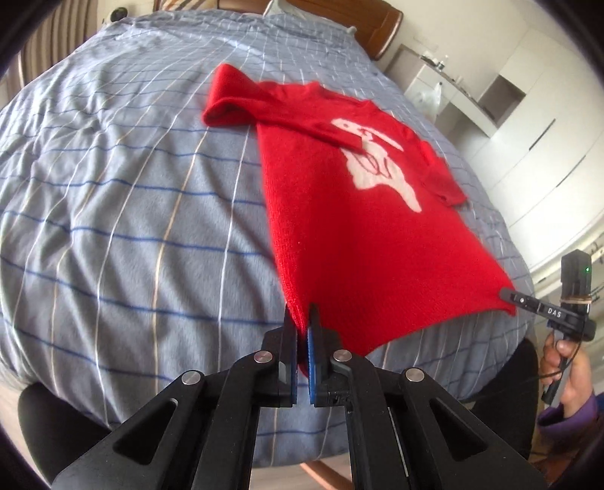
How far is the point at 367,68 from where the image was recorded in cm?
80.2

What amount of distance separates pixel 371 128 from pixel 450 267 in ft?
0.923

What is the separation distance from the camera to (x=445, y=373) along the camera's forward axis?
8.01 inches

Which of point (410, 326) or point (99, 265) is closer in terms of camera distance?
point (99, 265)

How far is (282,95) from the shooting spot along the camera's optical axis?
32.5 cm

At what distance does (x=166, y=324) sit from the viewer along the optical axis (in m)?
0.128

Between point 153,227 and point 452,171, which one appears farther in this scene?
point 452,171

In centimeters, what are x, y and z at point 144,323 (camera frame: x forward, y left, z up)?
(12.3, 10.1, -4.8)

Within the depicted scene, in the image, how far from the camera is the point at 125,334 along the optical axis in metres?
0.115

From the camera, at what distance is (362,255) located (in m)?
0.193

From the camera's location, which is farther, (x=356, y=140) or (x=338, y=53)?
(x=338, y=53)

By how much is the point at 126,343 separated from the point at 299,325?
11.7 centimetres

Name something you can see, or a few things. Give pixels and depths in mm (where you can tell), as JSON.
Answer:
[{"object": "bed", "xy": [113, 181], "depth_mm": 147}, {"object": "small red sweater", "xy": [339, 210]}]

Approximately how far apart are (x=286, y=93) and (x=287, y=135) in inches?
6.46

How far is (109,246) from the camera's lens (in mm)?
128

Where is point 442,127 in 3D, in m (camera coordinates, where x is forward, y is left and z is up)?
(1.930, -1.564, 1.340)

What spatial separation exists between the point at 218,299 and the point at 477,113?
2309mm

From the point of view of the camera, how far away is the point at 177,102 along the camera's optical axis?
0.233 m
